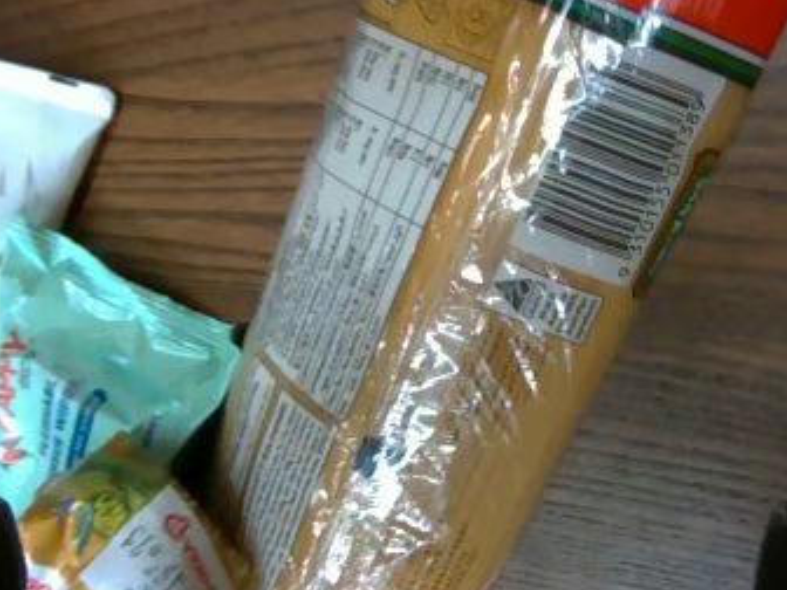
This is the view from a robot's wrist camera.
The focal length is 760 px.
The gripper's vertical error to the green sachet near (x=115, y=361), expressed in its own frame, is 0.041 m down.
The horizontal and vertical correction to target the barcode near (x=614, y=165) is 0.043 m right and 0.029 m up.
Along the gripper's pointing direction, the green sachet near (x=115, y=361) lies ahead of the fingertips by 0.110 m.
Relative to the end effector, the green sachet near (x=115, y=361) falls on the left.
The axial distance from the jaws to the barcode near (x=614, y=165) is 0.068 m.
